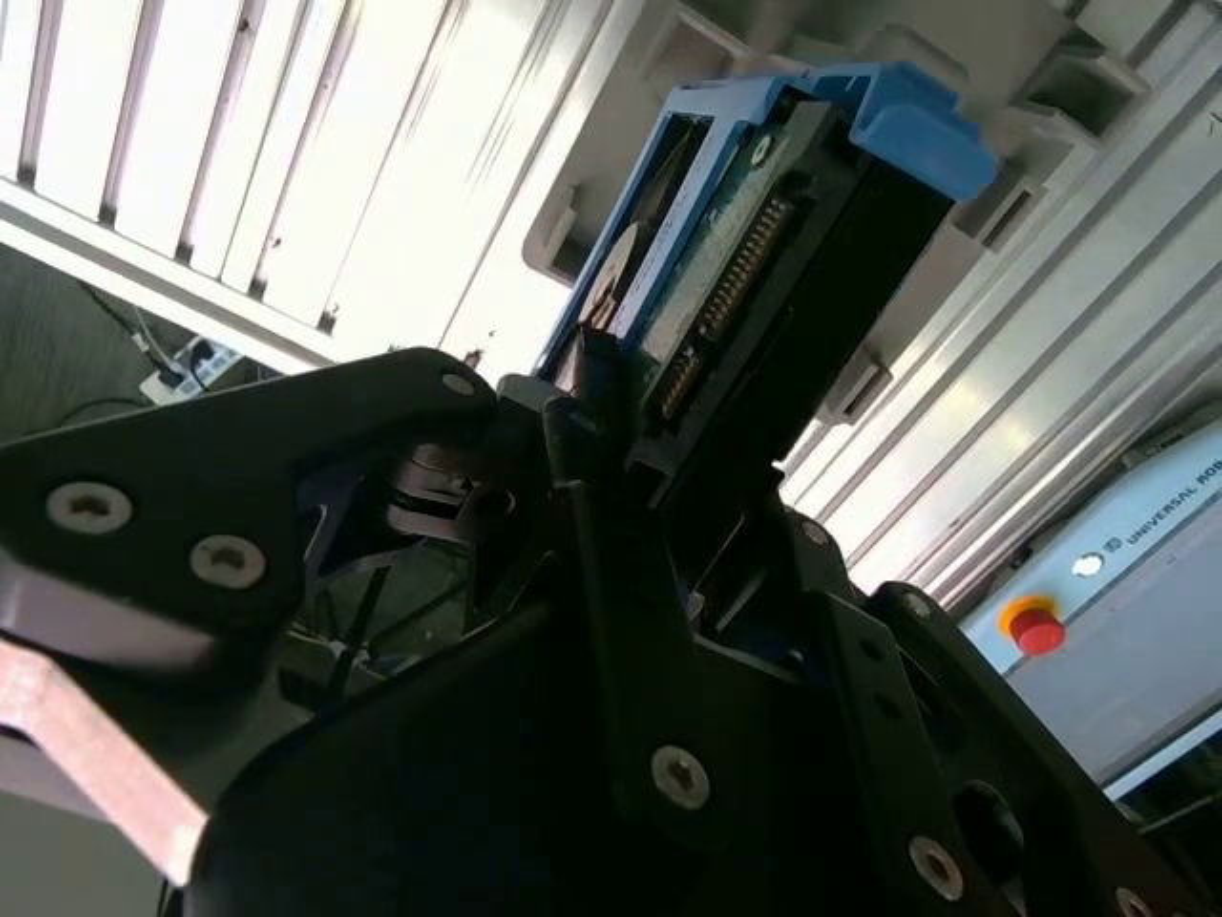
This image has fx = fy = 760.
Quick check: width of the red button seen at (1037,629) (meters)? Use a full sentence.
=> From the image, the width of the red button seen at (1037,629) is estimated at 0.028 m.
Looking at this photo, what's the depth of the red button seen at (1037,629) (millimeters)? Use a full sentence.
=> Measured from the camera, the red button seen at (1037,629) is 456 mm away.
